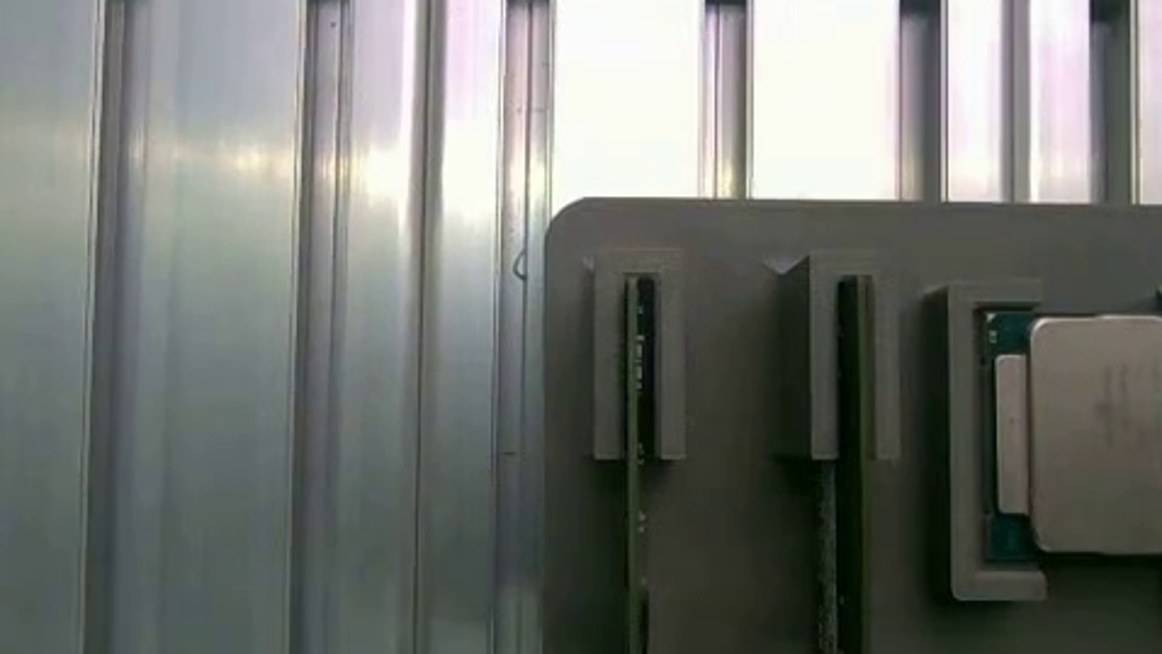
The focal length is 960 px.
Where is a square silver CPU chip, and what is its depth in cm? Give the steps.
Location: (1129, 390)
Opposite edges: (1132, 317), (1132, 555)
Span in pixels = 555 - 317 = 238 px
True span ~ 4.3 cm
Distance = focal length * true span / span in pixels = 960 * 4.3 / 238 = 17.3 cm
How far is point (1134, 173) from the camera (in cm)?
19.4
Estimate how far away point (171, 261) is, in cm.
18.8
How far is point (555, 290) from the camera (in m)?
0.183
